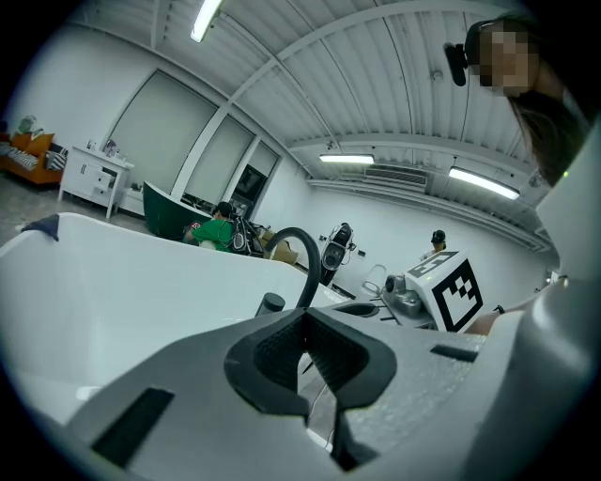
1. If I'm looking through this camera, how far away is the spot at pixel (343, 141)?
2.31 m
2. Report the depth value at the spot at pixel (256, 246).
1.43 m
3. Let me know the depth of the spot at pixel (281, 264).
1.25 m
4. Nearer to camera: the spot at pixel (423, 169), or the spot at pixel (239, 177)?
the spot at pixel (423, 169)
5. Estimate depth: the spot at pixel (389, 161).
2.42 m
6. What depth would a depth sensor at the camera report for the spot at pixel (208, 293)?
0.75 m
